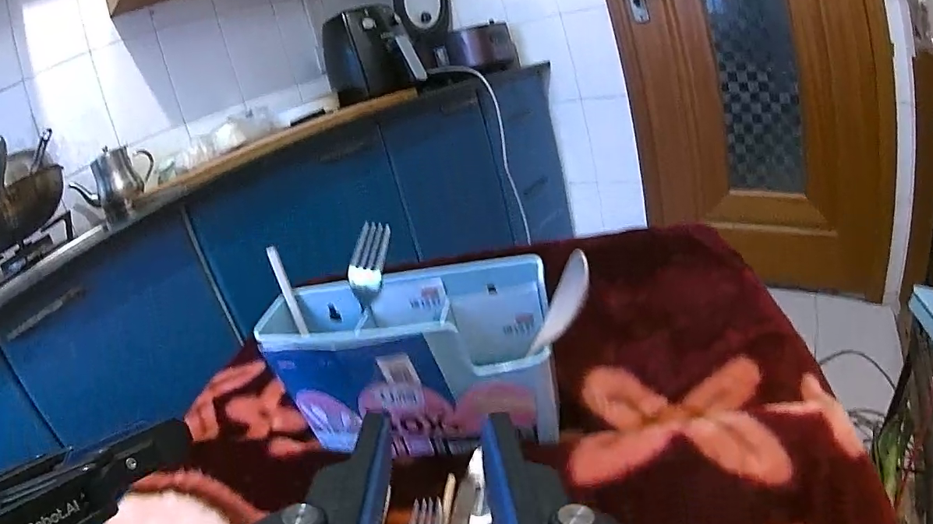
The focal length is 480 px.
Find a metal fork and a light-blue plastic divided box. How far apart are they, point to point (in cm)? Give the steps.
Metal fork: pixel (364, 276), depth ≈ 33.1 cm
Light-blue plastic divided box: pixel (438, 357), depth ≈ 26.9 cm
Offset in the image plane ≈ 7.1 cm
Depth offset = 33.1 - 26.9 = 6.2 cm
Straight-line distance = √(offset in the image plane² + depth offset²) = √(7.1² + 6.2²) = 9.4 cm
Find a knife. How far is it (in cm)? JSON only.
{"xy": [468, 519], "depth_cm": 25.6}
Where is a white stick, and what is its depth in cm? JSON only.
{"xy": [291, 294], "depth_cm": 34.8}
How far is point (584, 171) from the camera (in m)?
1.55
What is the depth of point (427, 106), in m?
1.08
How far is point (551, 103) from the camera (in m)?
1.49
